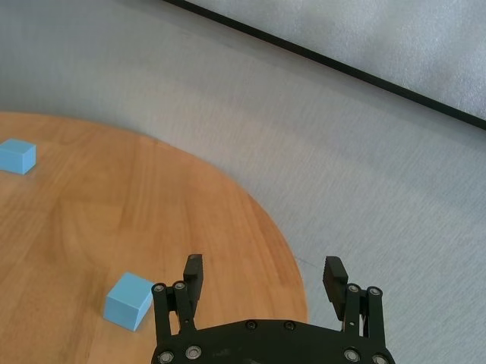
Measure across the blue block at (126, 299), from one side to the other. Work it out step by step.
Physical span: about 3.5 cm
Opposite edges: (109, 292), (147, 309)
Span in the image = sqrt((147 - 109)^2 + (309 - 292)^2) = 42 px
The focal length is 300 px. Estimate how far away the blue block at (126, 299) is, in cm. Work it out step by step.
Depth = focal length * physical span / span in the image = 300 * 3.5 / 42 = 25.0 cm
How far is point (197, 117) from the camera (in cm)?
55.6
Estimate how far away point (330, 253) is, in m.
0.58
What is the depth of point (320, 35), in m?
0.43
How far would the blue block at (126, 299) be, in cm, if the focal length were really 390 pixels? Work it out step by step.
Depth = focal length * physical span / span in the image = 390 * 3.5 / 42 = 32.5 cm
